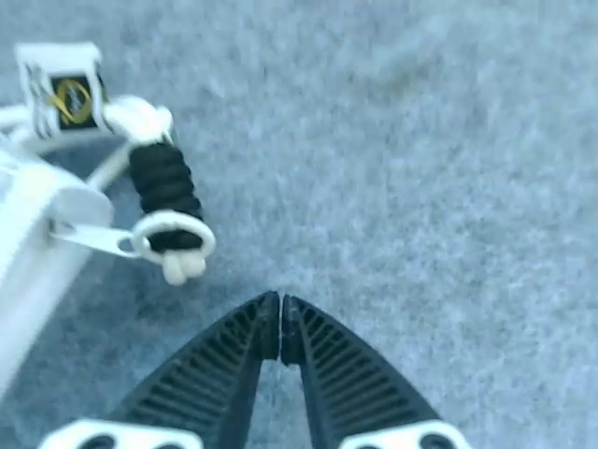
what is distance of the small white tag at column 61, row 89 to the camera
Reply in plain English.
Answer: Its depth is about 12.6 cm.
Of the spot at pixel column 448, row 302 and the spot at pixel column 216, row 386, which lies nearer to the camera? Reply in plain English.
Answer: The spot at pixel column 216, row 386.
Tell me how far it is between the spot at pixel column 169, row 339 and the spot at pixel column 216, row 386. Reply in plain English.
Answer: Close to 5.3 cm.
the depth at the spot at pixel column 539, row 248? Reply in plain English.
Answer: Looks like 13.2 cm.
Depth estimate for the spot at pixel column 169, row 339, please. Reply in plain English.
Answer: About 13.5 cm.
